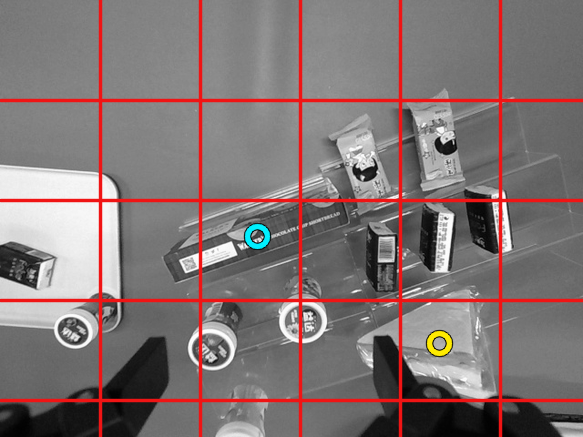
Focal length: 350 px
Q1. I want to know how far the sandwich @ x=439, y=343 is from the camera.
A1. It's 0.349 m away.

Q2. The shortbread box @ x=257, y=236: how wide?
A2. Probably around 0.047 m.

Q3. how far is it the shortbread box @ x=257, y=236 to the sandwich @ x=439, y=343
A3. Roughly 0.236 m.

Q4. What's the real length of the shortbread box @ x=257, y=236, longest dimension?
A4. Around 0.238 m, longest side.

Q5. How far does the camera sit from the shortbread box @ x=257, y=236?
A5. Around 0.439 m.

